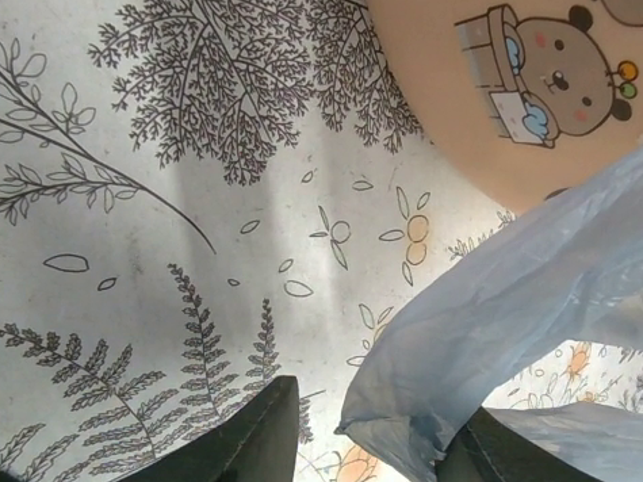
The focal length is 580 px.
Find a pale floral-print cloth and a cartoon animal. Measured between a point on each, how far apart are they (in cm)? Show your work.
Pale floral-print cloth: pixel (134, 202), depth ≈ 12.7 cm
Cartoon animal: pixel (546, 76), depth ≈ 12.9 cm
Gap in the image plane ≈ 9.5 cm
Depth gap = 12.9 − 12.7 = 0.2 cm
Total distance = √(gap in the image plane² + depth gap²) = √(9.5² + 0.2²) = 9.5 cm
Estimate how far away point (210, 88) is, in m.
0.133
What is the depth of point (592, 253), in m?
0.100
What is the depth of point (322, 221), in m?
0.162
